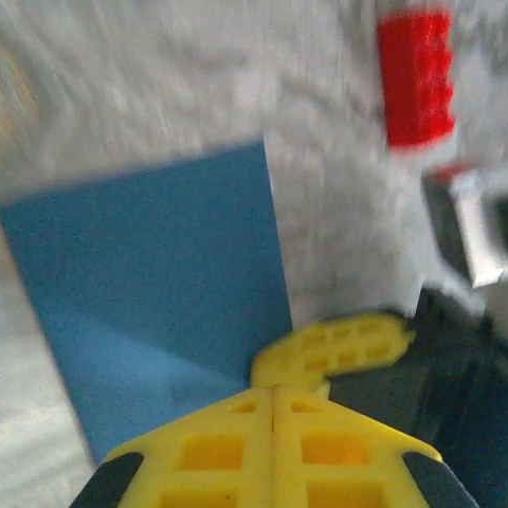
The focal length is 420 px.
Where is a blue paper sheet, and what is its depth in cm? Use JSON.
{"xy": [151, 269], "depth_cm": 13.9}
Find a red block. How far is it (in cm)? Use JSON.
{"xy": [415, 53], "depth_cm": 19.2}
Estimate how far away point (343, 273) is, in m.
0.211
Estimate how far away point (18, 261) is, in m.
0.112
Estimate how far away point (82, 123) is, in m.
0.117
